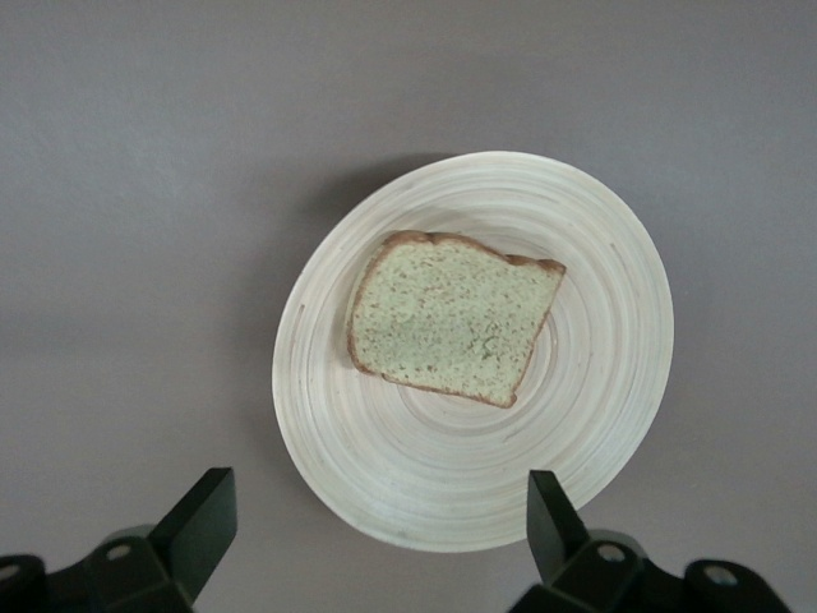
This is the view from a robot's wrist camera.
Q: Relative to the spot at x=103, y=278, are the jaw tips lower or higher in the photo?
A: lower
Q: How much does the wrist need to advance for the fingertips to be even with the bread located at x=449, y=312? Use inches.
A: 7.2 in
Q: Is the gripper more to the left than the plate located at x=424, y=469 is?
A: yes
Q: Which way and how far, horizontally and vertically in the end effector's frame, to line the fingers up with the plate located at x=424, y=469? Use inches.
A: right 0.8 in; down 3.2 in
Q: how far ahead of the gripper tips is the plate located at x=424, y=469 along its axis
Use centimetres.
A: 22.0 cm
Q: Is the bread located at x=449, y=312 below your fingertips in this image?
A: no
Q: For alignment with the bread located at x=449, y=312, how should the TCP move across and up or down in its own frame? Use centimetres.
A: right 3.6 cm; up 4.6 cm
